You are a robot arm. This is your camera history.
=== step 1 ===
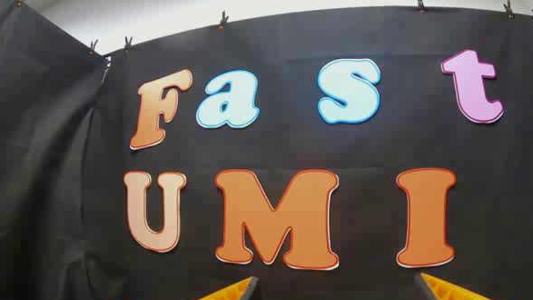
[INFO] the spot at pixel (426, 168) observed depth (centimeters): 67.6
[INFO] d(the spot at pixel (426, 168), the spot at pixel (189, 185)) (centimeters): 67.6
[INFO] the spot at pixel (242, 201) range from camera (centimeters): 80.6
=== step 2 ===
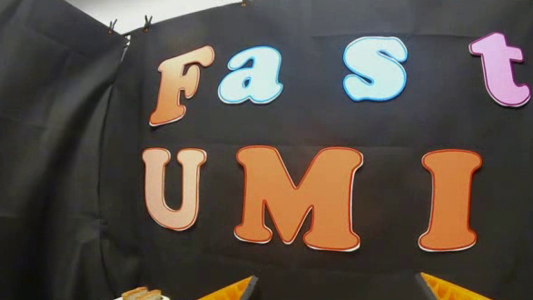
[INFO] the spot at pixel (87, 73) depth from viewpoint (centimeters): 101.7
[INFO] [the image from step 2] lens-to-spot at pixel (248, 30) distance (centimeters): 96.1
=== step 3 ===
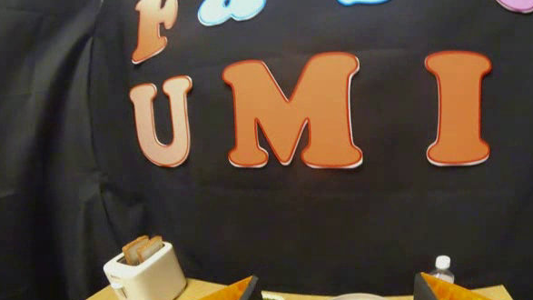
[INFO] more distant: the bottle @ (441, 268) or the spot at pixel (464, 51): spot at pixel (464, 51)
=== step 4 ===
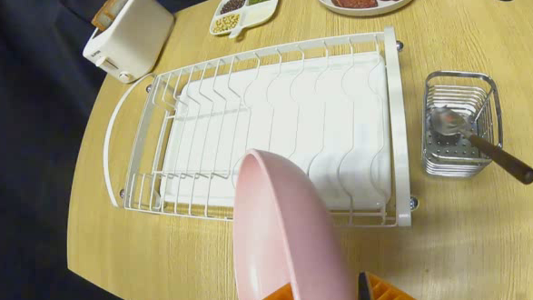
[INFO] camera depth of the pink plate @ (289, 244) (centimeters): 9.6
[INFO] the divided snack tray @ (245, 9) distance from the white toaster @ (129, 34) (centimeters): 24.9
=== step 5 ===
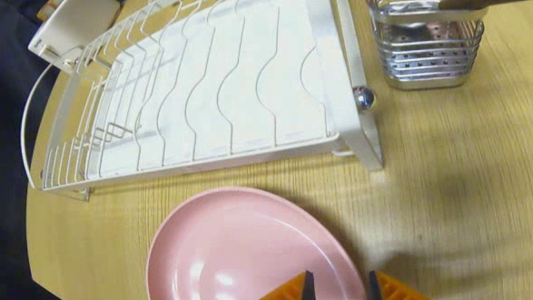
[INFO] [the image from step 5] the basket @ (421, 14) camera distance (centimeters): 11.6
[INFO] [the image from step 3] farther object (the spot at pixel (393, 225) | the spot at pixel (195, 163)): spot at pixel (195, 163)
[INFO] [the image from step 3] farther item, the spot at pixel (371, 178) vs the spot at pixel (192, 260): spot at pixel (192, 260)
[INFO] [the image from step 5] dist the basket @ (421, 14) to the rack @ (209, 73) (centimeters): 24.0
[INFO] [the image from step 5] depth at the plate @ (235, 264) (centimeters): 21.5
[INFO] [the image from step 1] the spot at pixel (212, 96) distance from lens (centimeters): 95.8
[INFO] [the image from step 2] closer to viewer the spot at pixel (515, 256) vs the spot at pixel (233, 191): spot at pixel (515, 256)
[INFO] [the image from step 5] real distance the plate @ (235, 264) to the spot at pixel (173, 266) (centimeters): 6.3
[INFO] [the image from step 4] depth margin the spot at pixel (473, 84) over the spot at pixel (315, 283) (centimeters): 20.8
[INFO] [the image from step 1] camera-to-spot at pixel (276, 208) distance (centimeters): 77.0
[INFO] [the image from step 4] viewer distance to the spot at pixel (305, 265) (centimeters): 9.2
